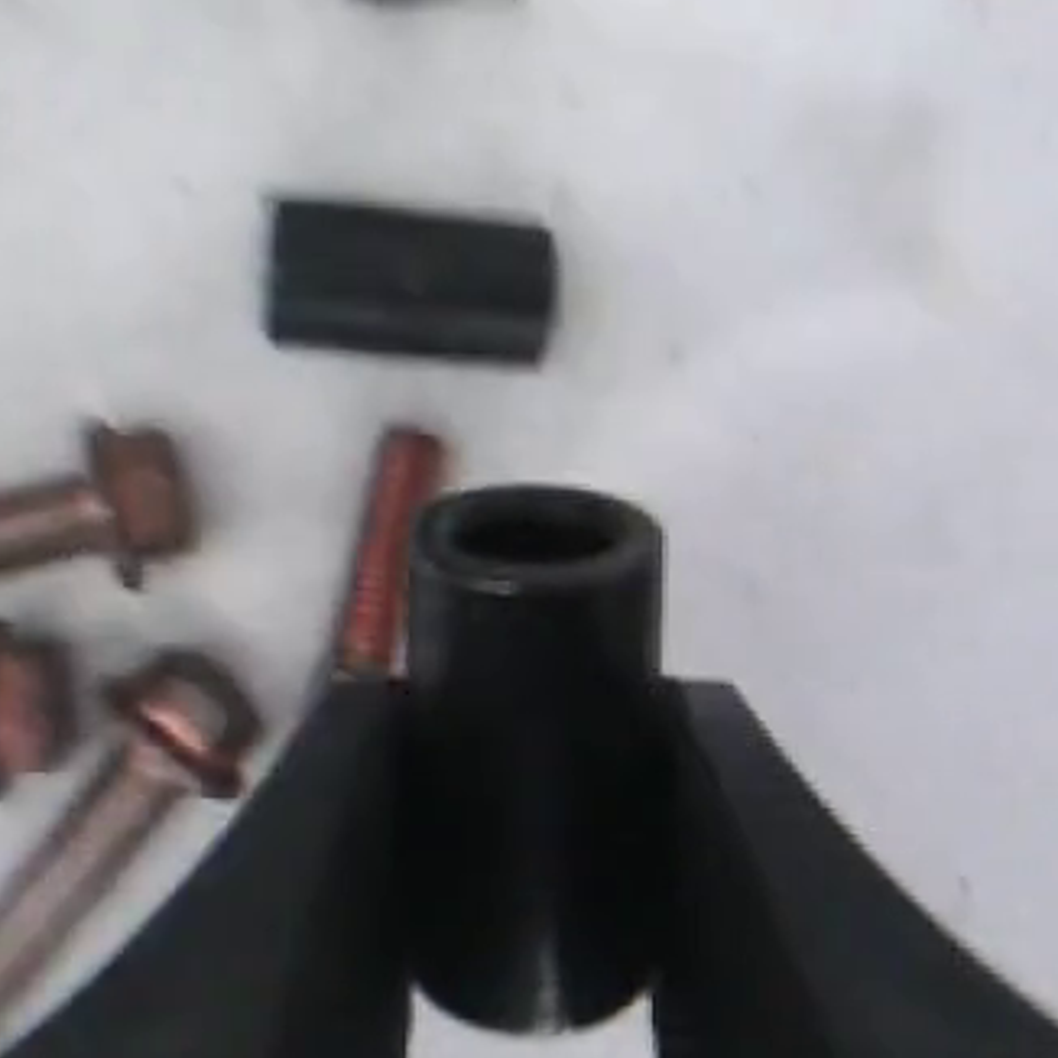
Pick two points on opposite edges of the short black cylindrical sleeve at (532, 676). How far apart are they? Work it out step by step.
Actual span ≈ 3.7 cm
Edge pixels: (532, 485), (532, 1030)
Span in pixels = 1030 - 485 = 545 px
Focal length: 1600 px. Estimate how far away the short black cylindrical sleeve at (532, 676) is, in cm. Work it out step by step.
Distance from the camera = focal length * actual span / span in pixels = 1600 * 3.7 / 545 = 10.9 cm
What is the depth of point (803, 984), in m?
0.077
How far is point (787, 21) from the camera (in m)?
0.213
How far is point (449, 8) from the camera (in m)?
0.206
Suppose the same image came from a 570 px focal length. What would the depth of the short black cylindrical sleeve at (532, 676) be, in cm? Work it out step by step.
Distance from the camera = focal length * actual span / span in pixels = 570 * 3.7 / 545 = 3.9 cm
